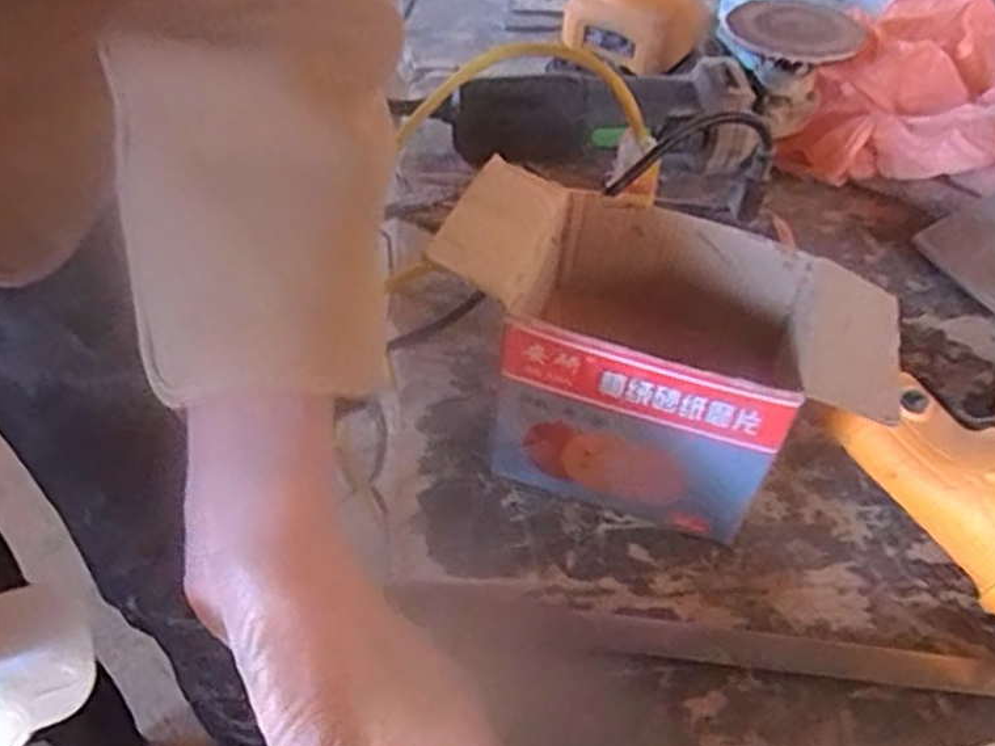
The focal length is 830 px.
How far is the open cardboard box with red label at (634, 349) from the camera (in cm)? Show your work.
Opposite edges: (426, 256), (901, 394)
Real size ≈ 24.3 cm
Apparent size = √((901 - 426)² + (394 - 256)²) = 495 px
Depth = focal length · real size / apparent size = 830 · 24.3 / 495 = 40.7 cm
